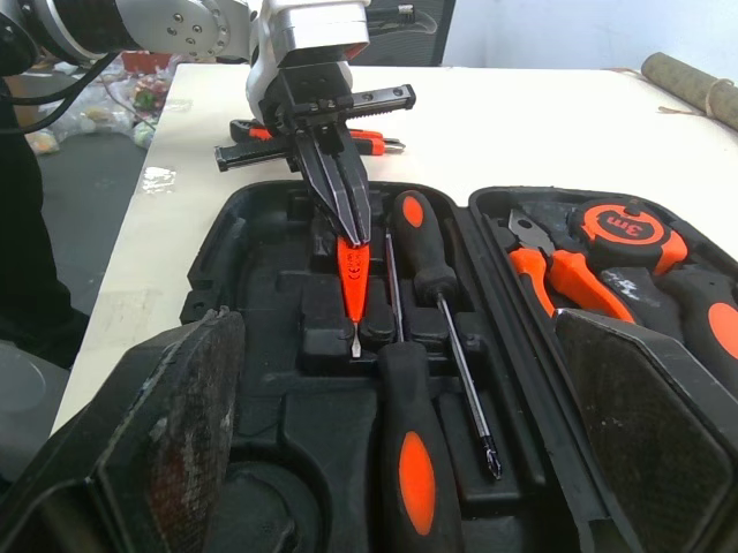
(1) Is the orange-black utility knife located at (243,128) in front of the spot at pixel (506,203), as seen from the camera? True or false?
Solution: false
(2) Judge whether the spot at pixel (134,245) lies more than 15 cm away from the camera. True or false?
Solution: true
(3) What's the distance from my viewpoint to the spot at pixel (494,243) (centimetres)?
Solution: 26.0 cm
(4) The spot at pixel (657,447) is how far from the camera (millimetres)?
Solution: 66 mm
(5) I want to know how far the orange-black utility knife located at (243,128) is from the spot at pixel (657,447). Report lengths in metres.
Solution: 0.411 m
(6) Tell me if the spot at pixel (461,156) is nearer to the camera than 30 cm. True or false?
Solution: false
